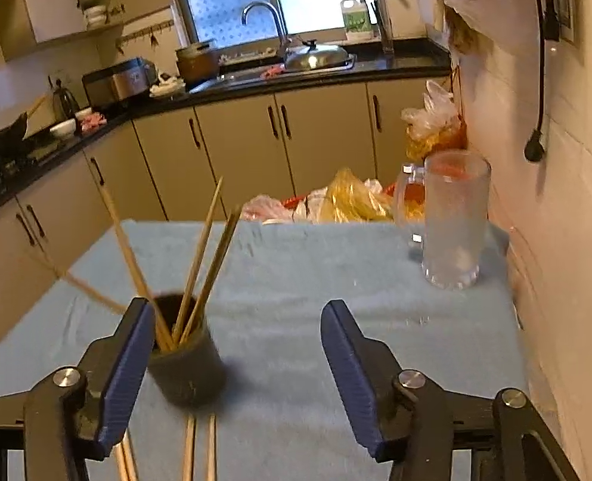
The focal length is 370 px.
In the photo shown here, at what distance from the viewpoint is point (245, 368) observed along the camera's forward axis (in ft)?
1.245

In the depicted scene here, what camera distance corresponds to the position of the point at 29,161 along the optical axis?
3.781ft

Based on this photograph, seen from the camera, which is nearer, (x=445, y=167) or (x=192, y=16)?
(x=445, y=167)

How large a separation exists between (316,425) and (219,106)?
1377mm

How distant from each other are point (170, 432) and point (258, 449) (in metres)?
0.092

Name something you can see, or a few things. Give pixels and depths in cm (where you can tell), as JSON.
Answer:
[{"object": "small dark cylindrical holder cup", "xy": [186, 365], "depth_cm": 30.6}, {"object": "frosted glass mug", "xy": [452, 216]}]

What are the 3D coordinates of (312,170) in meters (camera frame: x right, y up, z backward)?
(0.071, 0.293, -1.533)

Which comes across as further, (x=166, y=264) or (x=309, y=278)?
(x=166, y=264)

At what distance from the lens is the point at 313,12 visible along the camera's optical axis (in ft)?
5.509

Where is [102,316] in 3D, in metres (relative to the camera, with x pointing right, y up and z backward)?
(-0.275, -0.116, -0.471)

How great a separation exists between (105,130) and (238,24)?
3.321ft

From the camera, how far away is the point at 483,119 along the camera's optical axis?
856 millimetres

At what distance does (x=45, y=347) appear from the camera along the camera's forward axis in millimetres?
418

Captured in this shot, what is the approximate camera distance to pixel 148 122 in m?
1.529

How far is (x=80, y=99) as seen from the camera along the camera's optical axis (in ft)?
5.744

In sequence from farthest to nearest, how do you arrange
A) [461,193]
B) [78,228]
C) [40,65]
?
[40,65], [78,228], [461,193]

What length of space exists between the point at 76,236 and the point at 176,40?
1276mm

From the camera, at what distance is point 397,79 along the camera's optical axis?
48.33 inches
